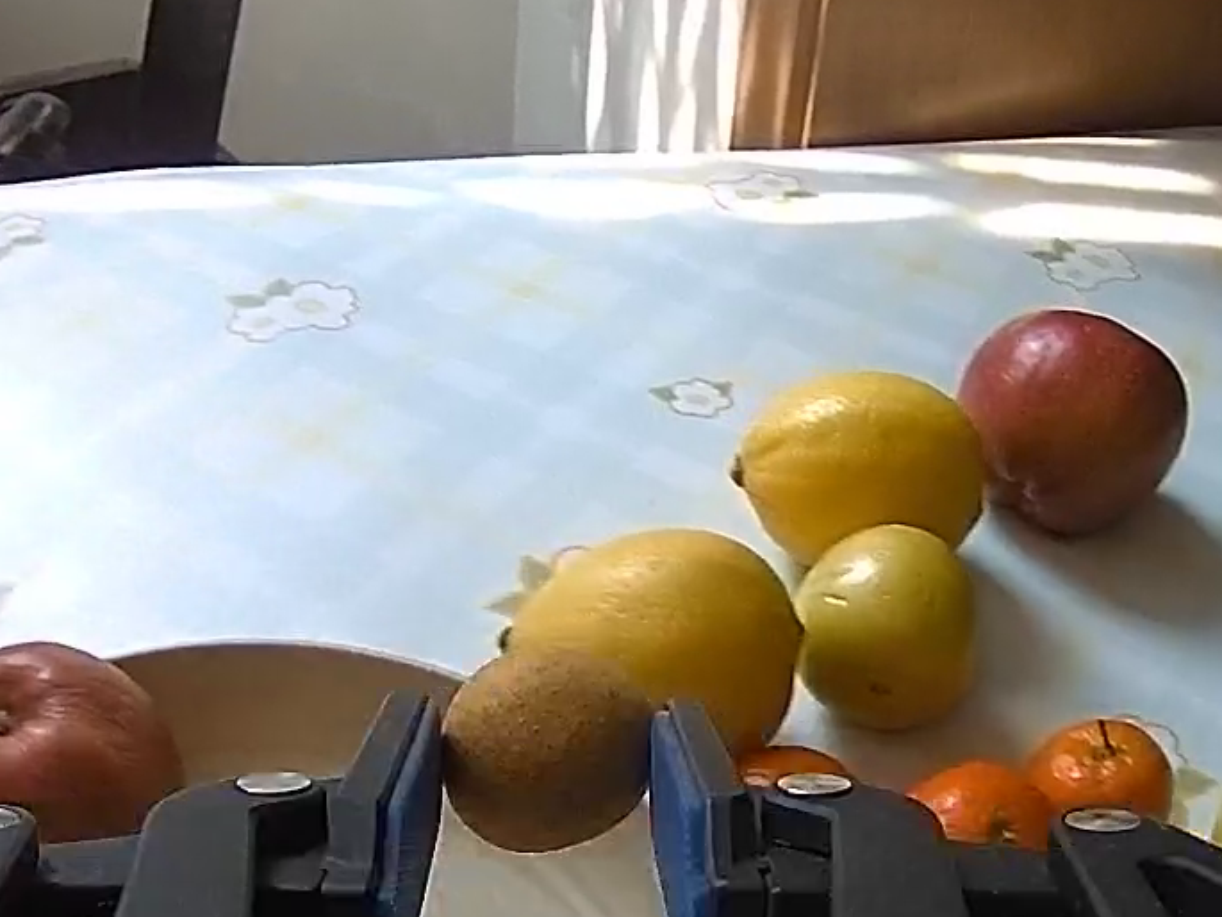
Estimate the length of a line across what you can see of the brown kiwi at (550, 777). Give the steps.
Physical size ~ 2.4 cm
Opposite edges: (550, 650), (550, 851)
Size in pixels = 851 - 650 = 201 px
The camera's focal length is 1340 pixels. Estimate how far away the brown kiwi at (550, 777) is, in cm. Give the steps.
Distance from the camera = focal length * physical size / size in pixels = 1340 * 2.4 / 201 = 16.0 cm
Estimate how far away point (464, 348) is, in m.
0.442
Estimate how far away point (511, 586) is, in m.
0.354
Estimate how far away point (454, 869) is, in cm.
27.4
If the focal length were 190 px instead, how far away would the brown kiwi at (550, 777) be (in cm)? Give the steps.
Distance from the camera = focal length * physical size / size in pixels = 190 * 2.4 / 201 = 2.3 cm
